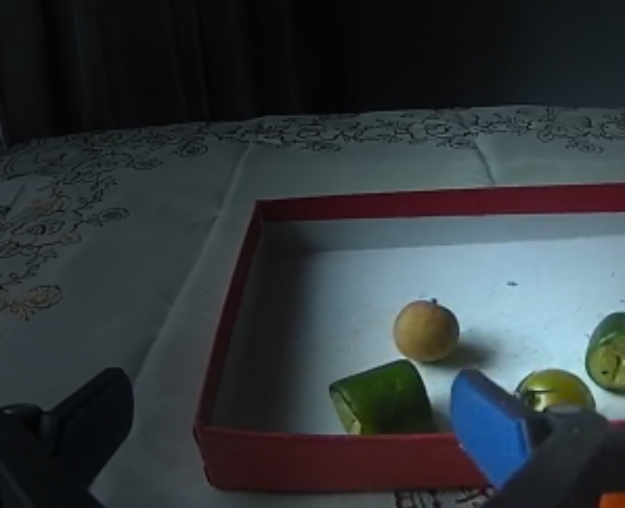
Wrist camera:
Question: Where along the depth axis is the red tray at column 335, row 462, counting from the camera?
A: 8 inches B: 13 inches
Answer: A

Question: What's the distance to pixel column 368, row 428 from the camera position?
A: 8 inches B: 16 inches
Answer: A

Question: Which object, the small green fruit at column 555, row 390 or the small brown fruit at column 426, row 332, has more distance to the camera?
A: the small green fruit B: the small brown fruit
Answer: B

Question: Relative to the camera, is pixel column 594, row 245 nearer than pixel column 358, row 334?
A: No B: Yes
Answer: A

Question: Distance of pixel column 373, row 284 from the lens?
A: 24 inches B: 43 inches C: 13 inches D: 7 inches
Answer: C

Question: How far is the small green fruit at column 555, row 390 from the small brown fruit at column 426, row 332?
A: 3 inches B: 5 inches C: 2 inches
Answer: A

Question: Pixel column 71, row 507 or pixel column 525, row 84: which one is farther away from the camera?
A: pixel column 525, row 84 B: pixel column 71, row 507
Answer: A

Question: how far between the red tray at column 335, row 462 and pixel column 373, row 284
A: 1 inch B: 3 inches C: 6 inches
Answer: C

